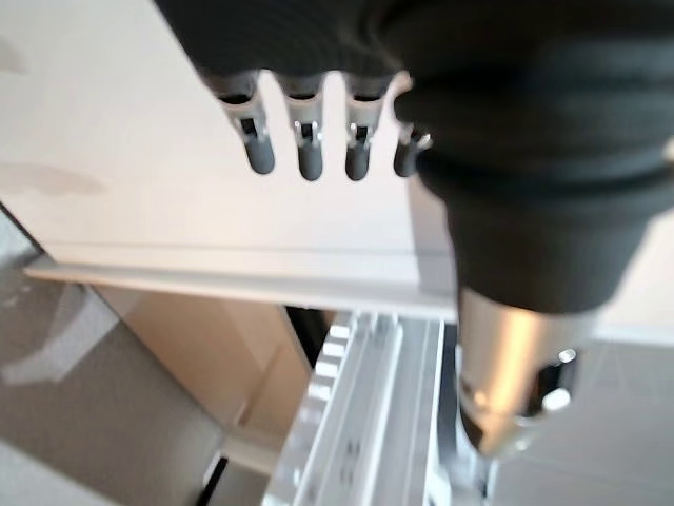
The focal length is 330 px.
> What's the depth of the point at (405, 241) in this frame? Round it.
Around 29 cm.
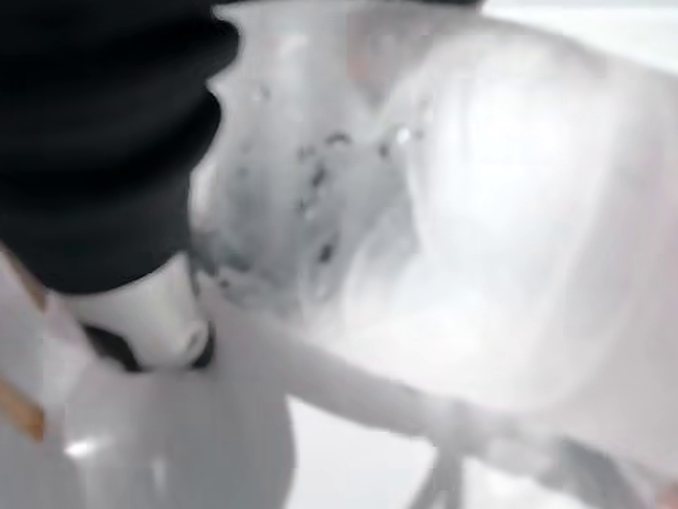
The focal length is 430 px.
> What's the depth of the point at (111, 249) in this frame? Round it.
Around 7 cm.
